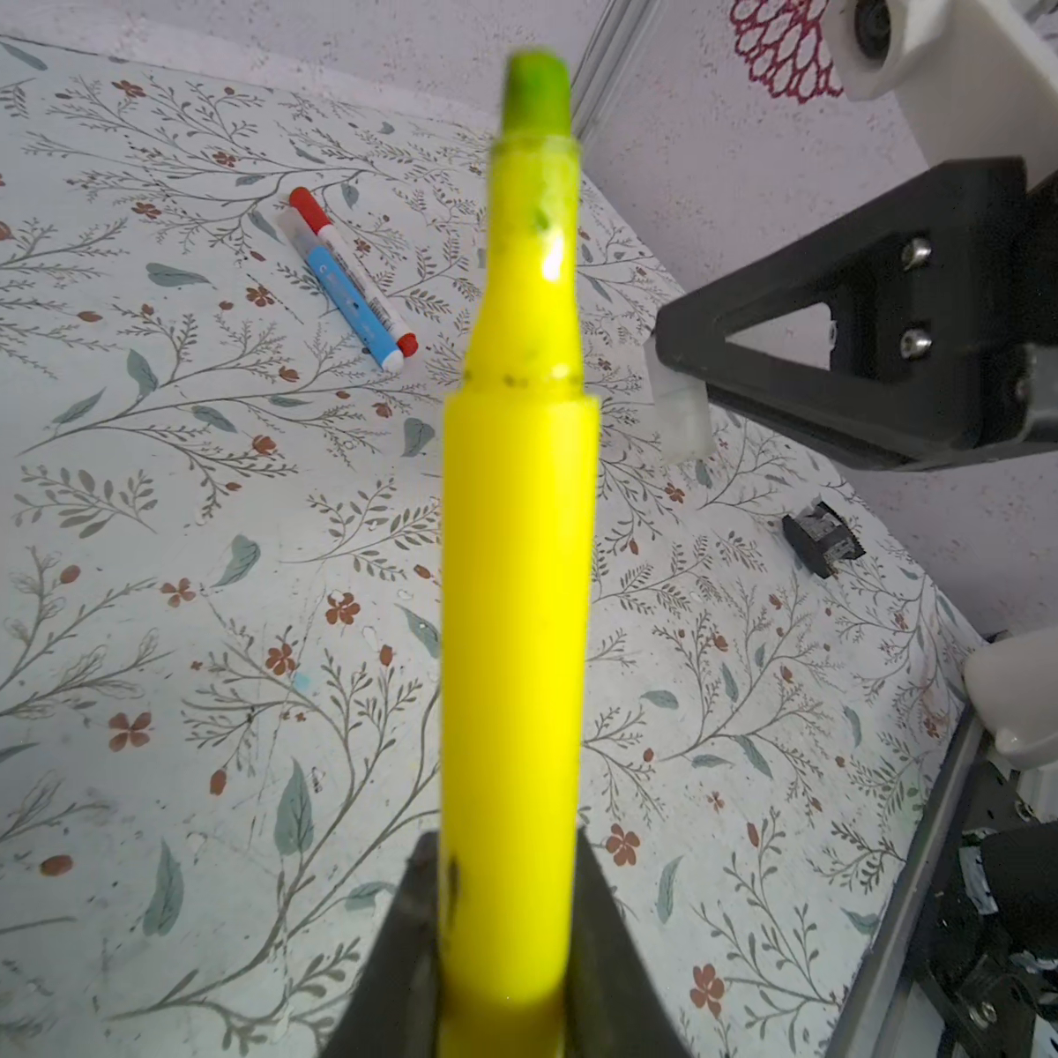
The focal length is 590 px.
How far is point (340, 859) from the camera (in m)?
0.226
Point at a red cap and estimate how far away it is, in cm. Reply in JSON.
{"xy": [301, 200], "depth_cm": 41.3}
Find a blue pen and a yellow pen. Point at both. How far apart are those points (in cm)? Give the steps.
Blue pen: pixel (383, 346), depth ~ 37.4 cm
Yellow pen: pixel (517, 409), depth ~ 5.2 cm
Difference in the image plane ~ 12.3 cm
Depth difference = 37.4 - 5.2 = 32.2 cm
Straight-line distance = sqrt(difference in the image plane**2 + depth difference**2) = sqrt(12.3**2 + 32.2**2) = 34.5 cm
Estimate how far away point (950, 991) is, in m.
0.311
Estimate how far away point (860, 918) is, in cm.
32.4
